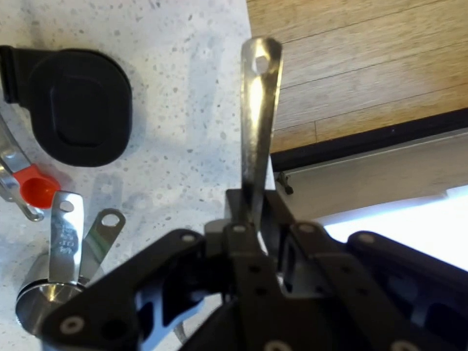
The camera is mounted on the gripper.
[request] camera to the black disc distance pls
[reply] 18.8 centimeters
[request] Can I get the width of the black disc?
[reply] 5.8 centimeters
